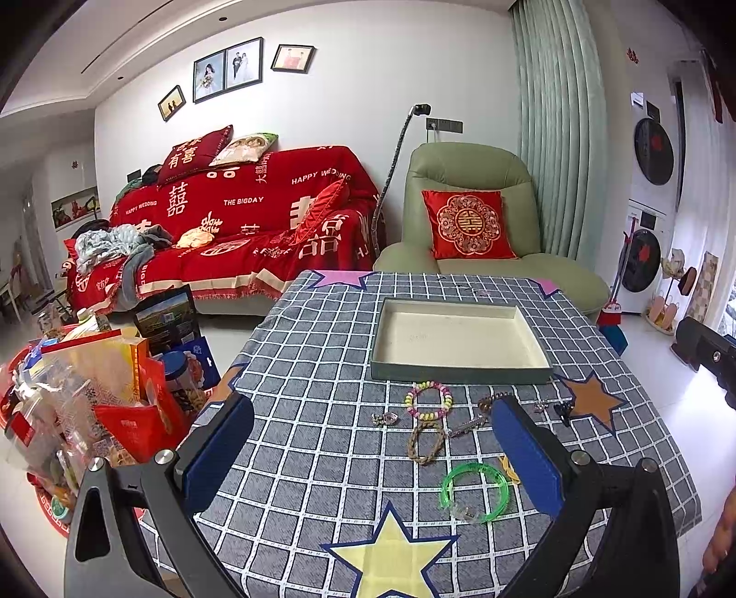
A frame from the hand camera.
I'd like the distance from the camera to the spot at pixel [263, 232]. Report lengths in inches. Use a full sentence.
The spot at pixel [263, 232] lies at roughly 64.4 in from the camera.
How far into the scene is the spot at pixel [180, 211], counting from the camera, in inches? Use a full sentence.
The spot at pixel [180, 211] appears at a camera distance of 67.2 in.
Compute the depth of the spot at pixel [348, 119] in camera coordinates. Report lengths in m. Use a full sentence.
The camera sees the spot at pixel [348, 119] at a depth of 1.641 m.
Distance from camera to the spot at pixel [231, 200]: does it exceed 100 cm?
yes
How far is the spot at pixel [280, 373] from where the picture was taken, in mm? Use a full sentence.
Looking through the camera, the spot at pixel [280, 373] is about 435 mm away.
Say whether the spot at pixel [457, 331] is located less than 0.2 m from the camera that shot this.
no
